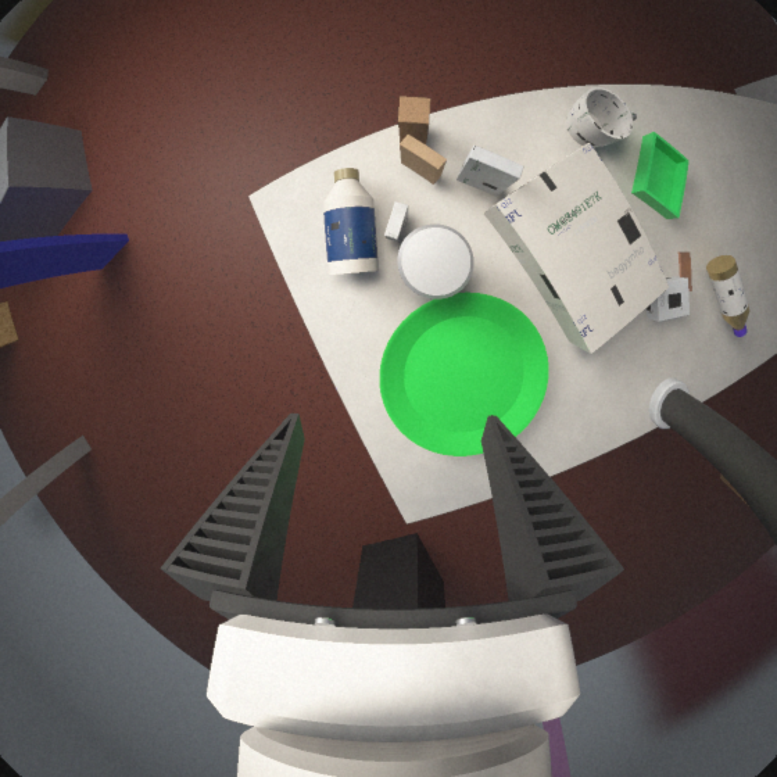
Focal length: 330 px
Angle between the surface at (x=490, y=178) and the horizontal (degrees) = 90
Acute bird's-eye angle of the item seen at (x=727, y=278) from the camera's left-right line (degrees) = 48
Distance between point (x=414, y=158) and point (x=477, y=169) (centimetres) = 7.1
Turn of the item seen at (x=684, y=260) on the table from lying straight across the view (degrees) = 78
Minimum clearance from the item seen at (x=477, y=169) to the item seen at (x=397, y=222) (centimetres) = 7.6
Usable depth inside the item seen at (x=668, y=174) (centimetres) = 2.5
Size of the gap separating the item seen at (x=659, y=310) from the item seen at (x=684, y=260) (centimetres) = 1.0
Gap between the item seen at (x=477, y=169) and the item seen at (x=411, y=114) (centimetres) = 5.2
